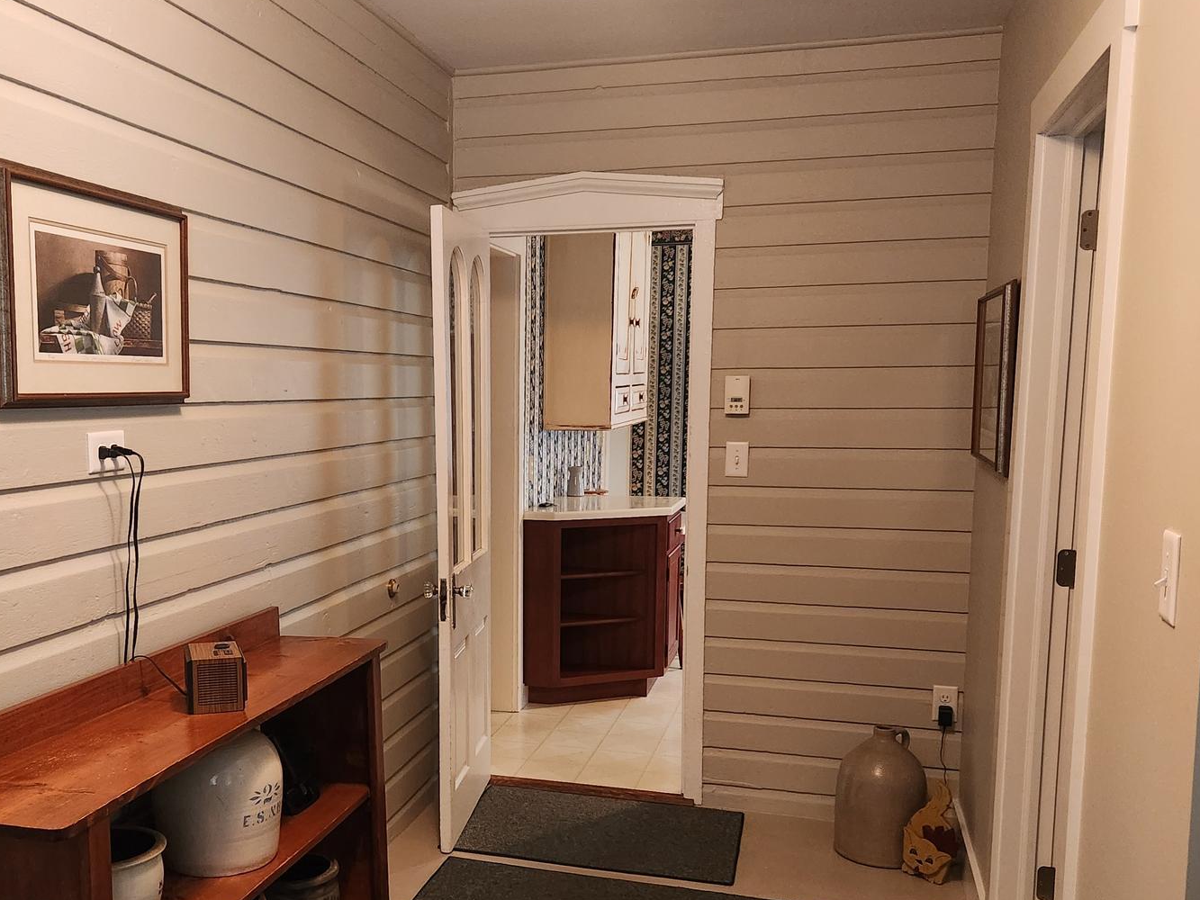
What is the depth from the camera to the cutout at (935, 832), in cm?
360.9
